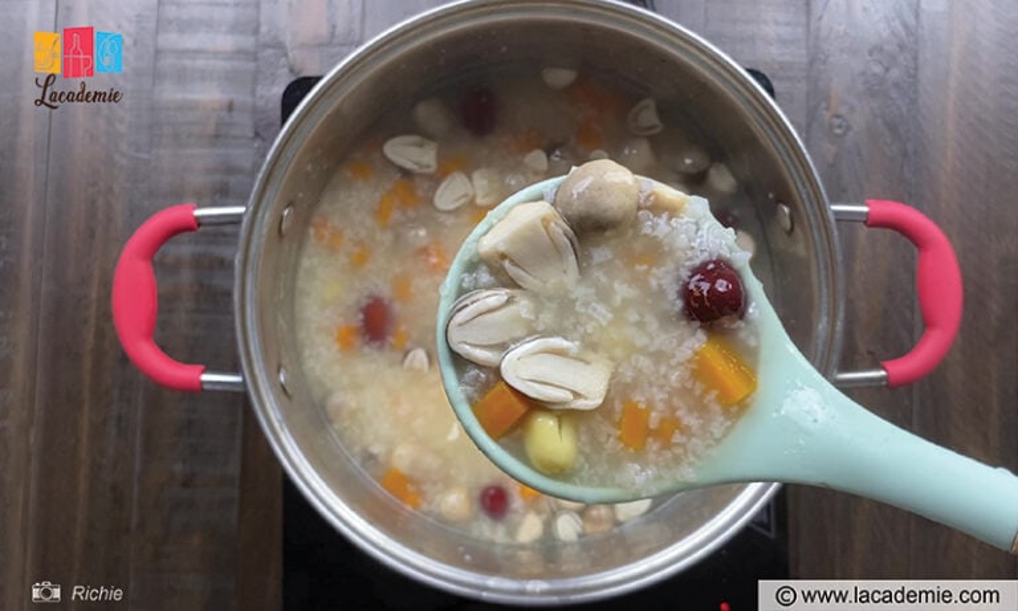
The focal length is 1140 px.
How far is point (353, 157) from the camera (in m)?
0.468
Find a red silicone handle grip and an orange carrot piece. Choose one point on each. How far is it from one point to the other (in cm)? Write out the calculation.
Red silicone handle grip: pixel (927, 288), depth ≈ 42.1 cm
Orange carrot piece: pixel (724, 371), depth ≈ 37.3 cm
Gap in the image plane ≈ 8.9 cm
Depth gap = 42.1 - 37.3 = 4.8 cm
Straight-line distance = √(gap in the image plane² + depth gap²) = √(8.9² + 4.8²) = 10.1 cm
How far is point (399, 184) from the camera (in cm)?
47.1
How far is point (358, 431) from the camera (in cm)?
46.2
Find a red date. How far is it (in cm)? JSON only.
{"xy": [713, 292], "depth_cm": 36.7}
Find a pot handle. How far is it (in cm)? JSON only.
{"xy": [147, 298], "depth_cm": 41.9}
